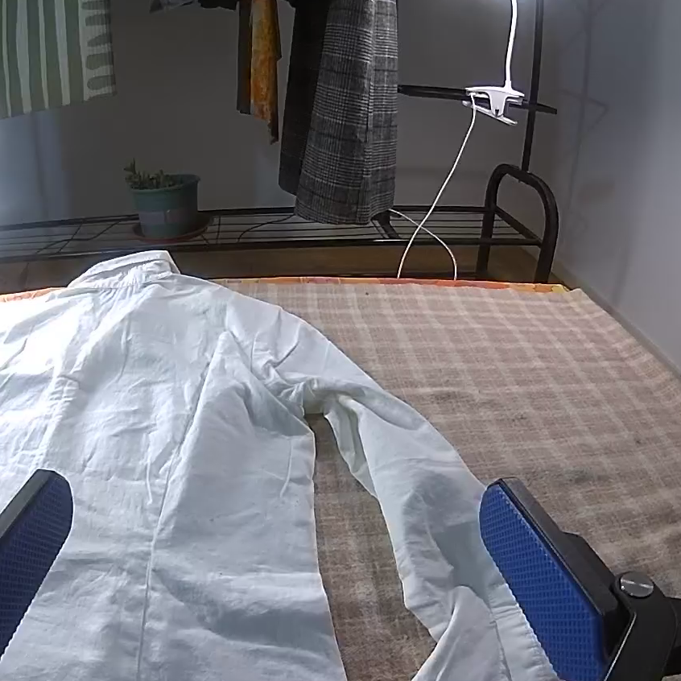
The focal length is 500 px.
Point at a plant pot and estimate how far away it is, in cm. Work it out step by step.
Location: (167, 212)
Edge pixels: (138, 214), (196, 202)
Size in pixels = √((196 - 138)² + (214 - 202)²) = 59 px
Actual size ≈ 12.4 cm
Distance from the camera = focal length × actual size / size in pixels = 500 × 12.4 / 59 = 105.1 cm
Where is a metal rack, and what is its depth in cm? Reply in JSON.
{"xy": [224, 227], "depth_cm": 107.0}
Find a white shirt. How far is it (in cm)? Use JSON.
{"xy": [171, 674], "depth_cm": 21.7}
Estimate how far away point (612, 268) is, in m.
1.084
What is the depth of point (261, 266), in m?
1.001
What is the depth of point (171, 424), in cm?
38.9
